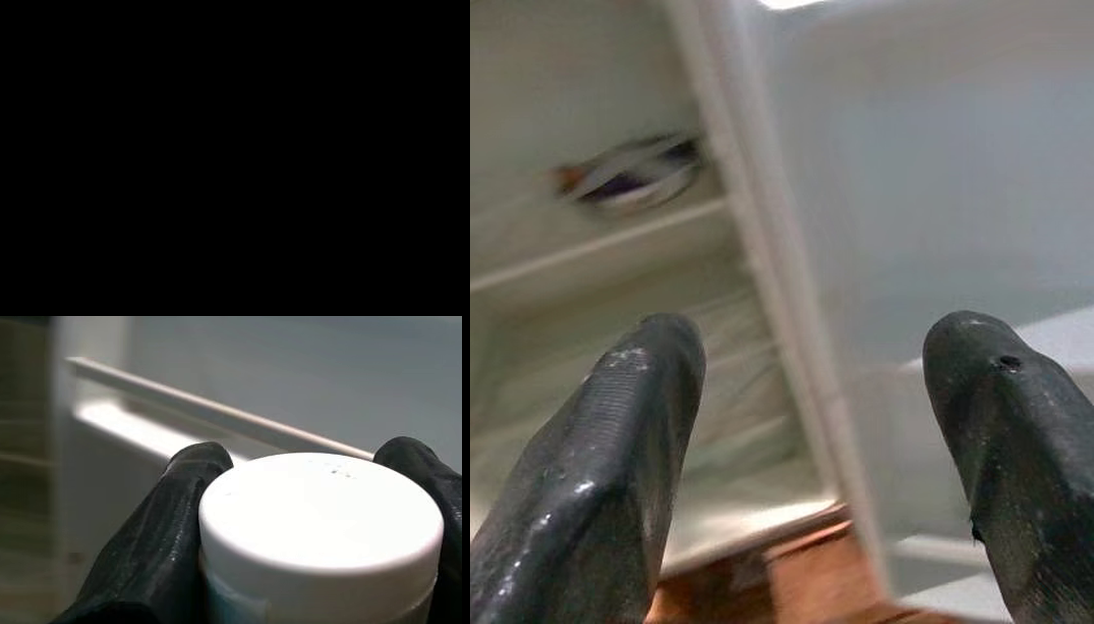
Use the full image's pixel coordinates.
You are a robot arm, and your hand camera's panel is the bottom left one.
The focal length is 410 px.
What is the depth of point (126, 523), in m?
0.07
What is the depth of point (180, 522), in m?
0.06
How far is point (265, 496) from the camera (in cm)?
6.7
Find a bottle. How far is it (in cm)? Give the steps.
Pixel: (322, 550)
Edges: (202, 567), (437, 567)
Apparent span = 437 − 202 = 235 px
Real span ≈ 3.5 cm
Distance from the camera = focal length × real span / apparent span = 410 × 3.5 / 235 = 6.1 cm
